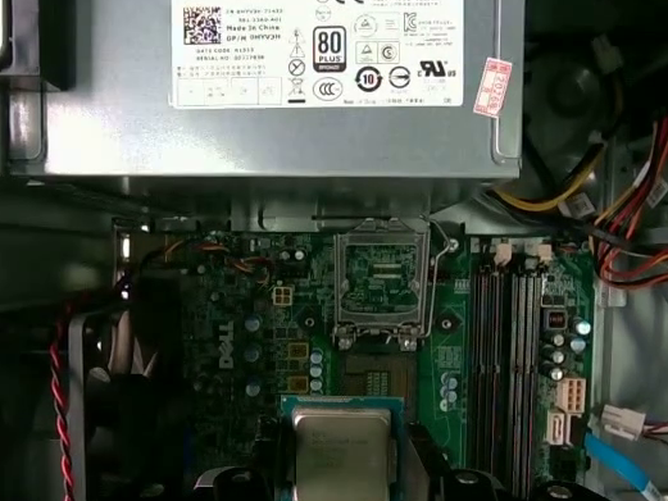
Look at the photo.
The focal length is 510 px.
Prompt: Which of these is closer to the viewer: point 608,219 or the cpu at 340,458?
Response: Going with the cpu at 340,458.

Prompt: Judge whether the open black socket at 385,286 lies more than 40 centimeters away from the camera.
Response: No

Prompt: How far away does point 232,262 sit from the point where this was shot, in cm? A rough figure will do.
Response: I'd estimate 28 centimeters.

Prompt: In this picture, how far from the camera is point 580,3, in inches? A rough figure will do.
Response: About 10 inches.

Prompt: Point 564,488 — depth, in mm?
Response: It's about 104 millimeters away.

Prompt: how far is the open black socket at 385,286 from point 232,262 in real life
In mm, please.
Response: approx 84 millimeters

